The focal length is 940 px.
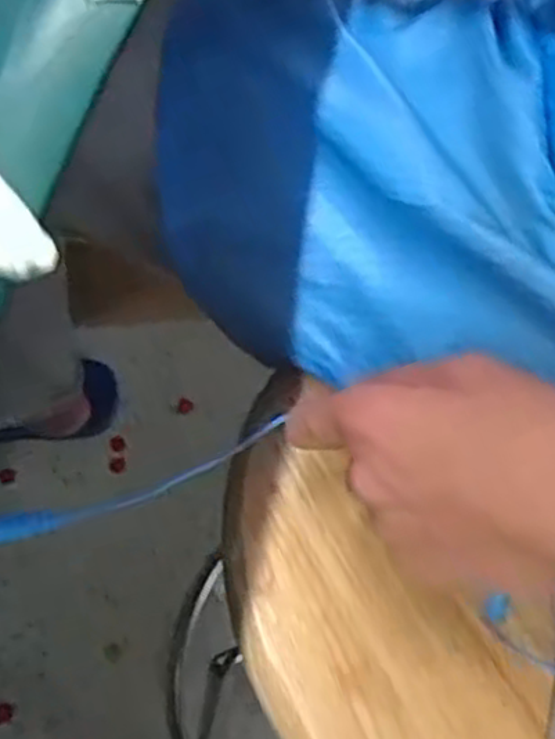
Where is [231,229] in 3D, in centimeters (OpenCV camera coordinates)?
(-2.1, -6.4, 41.9)

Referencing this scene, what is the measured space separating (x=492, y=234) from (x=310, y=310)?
94mm

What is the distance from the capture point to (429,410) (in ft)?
1.124

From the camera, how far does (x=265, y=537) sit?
1.433ft

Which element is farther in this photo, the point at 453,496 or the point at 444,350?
the point at 444,350

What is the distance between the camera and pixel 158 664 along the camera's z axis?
83.2 centimetres

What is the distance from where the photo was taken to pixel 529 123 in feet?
1.217

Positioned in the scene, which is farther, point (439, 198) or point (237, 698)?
point (237, 698)

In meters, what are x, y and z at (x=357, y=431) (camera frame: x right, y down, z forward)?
(0.028, 0.021, 0.351)

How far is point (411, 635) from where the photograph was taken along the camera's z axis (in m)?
0.423

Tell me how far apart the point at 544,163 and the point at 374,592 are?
0.195 meters

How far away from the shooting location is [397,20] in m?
0.409

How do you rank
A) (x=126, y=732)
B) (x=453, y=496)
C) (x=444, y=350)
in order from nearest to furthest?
(x=453, y=496) < (x=444, y=350) < (x=126, y=732)

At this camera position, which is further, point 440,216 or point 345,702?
point 345,702

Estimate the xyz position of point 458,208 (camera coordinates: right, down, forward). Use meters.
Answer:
(0.067, -0.061, 0.354)

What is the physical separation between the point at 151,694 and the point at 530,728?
1.576ft

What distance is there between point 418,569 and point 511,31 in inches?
8.53

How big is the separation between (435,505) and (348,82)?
0.173 m

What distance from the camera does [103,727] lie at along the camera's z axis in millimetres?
801

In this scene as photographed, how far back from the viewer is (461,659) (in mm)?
423

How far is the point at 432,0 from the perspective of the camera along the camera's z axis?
0.408m

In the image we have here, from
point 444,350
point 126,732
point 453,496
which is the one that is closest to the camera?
point 453,496
